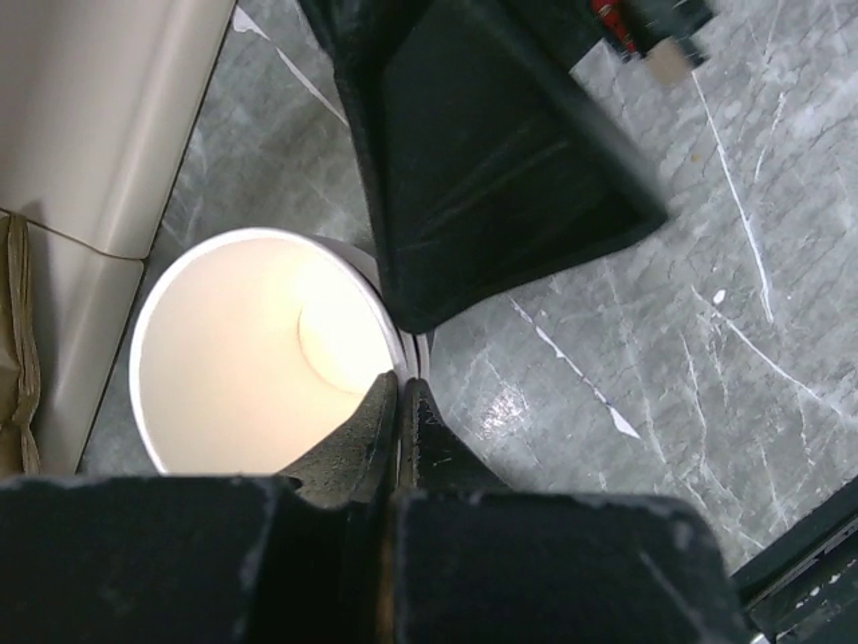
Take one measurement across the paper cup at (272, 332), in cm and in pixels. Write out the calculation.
True size: about 7.9 cm
Edges: (140, 428), (358, 272)
Size in the image = sqrt((358 - 140)^2 + (428 - 272)^2) = 268 px
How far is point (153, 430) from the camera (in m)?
0.15
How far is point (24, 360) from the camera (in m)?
0.25
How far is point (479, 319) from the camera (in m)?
0.29
